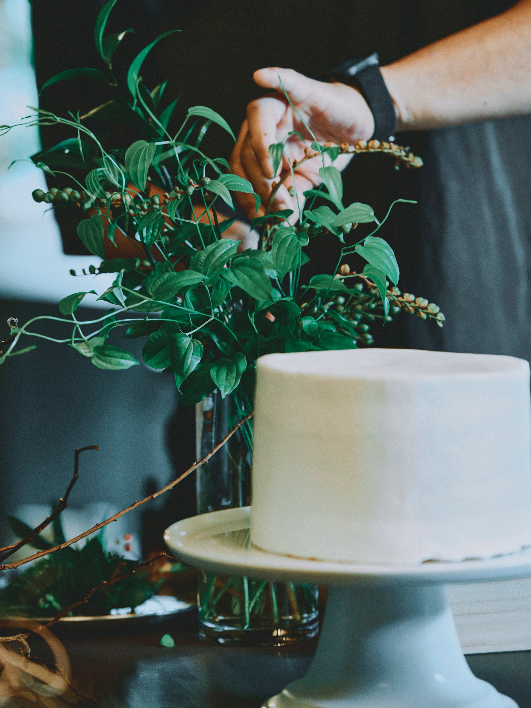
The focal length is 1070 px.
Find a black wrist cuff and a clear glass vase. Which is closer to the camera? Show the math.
Black wrist cuff: pixel (370, 93), depth ≈ 91.8 cm
Clear glass vase: pixel (229, 592), depth ≈ 82.7 cm
Depths: 82.7 < 91.8
Answer: clear glass vase
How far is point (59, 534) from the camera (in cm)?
91.6
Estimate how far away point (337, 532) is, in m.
0.624
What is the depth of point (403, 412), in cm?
61.6
